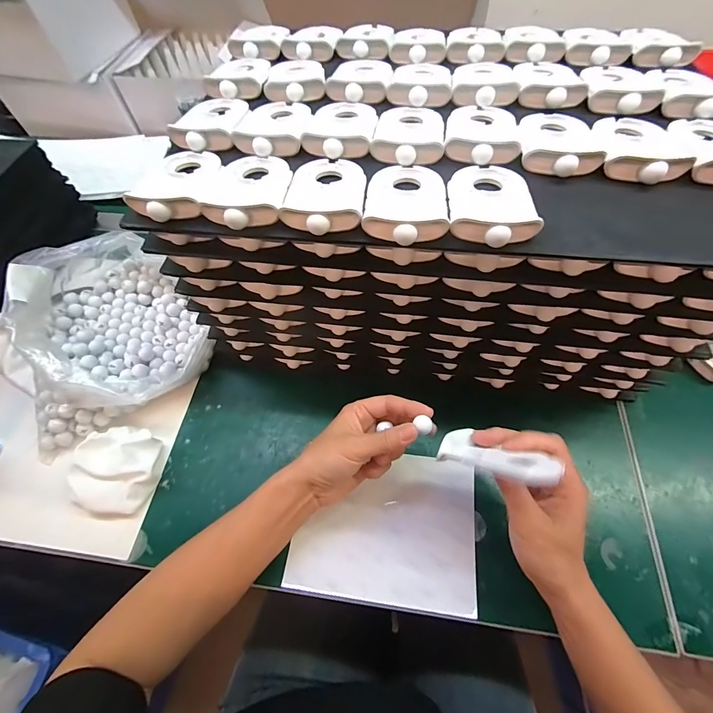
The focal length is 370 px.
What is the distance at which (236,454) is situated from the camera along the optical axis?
0.40m

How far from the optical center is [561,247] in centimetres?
25.0

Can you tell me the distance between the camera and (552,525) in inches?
10.85

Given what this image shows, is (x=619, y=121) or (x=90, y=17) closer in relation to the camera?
(x=619, y=121)

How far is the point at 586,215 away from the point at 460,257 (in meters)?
0.09

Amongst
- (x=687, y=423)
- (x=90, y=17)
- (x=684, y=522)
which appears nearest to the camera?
(x=684, y=522)

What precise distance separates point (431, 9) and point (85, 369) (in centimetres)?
143.4

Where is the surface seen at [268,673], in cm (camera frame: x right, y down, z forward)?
(-10.4, 37.6, 43.6)

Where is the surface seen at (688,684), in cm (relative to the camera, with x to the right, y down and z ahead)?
(58.7, 58.0, 64.9)

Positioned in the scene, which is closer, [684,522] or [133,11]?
[684,522]

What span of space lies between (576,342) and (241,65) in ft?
1.42

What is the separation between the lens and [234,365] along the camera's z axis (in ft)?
1.47

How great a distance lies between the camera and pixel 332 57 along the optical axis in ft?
1.30

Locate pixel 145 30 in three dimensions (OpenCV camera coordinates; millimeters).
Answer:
(-389, -600, 677)

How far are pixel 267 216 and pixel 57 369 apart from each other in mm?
288

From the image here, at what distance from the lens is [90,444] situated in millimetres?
371

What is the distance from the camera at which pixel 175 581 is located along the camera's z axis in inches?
11.50

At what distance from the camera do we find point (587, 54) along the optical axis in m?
0.36

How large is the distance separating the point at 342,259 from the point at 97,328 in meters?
0.35

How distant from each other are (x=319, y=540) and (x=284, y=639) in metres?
0.21

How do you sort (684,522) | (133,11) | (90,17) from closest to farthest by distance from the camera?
(684,522) → (90,17) → (133,11)

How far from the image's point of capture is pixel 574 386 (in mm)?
415
